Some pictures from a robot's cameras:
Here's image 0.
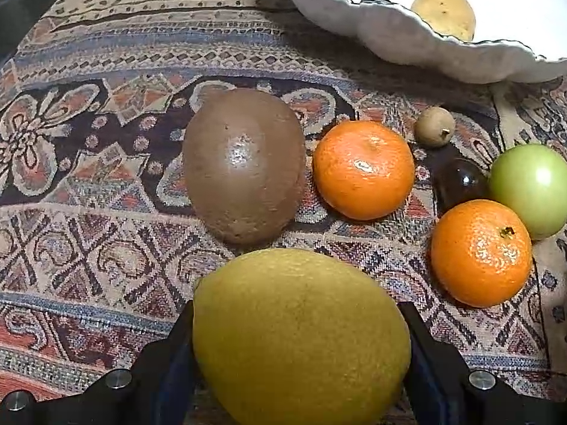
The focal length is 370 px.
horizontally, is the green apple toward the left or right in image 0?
right
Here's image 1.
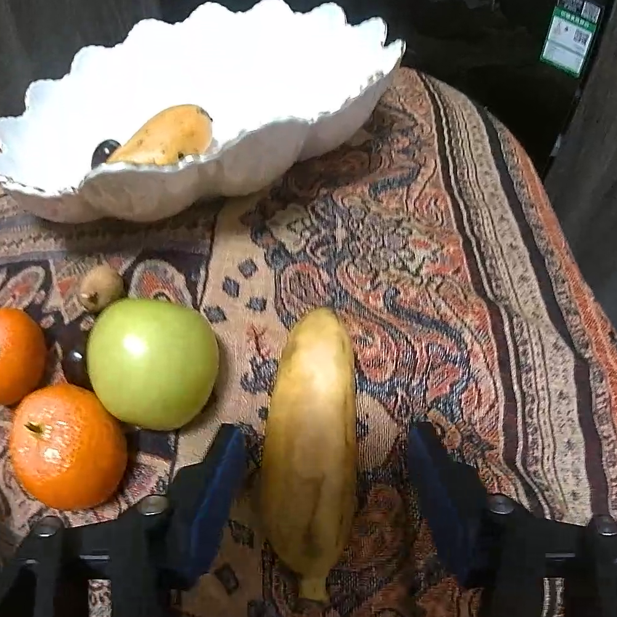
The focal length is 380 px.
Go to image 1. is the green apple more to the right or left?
left
